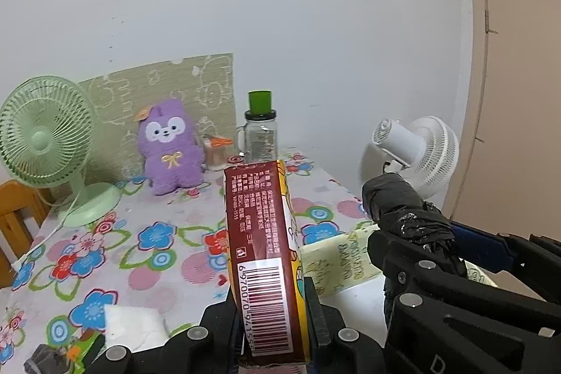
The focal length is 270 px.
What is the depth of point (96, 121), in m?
0.540
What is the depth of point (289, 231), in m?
0.090
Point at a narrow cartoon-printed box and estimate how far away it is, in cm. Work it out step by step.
Position in the image: (267, 283)
Edges: (229, 267), (300, 260)
Size in pixels = √((300 − 229)² + (267 − 260)²) = 71 px
Real size ≈ 2.3 cm
Distance from the camera = focal length × real size ÷ size in pixels = 270 × 2.3 ÷ 71 = 8.7 cm
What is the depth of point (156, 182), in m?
0.547
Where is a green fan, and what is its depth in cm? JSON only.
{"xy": [49, 143], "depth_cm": 33.6}
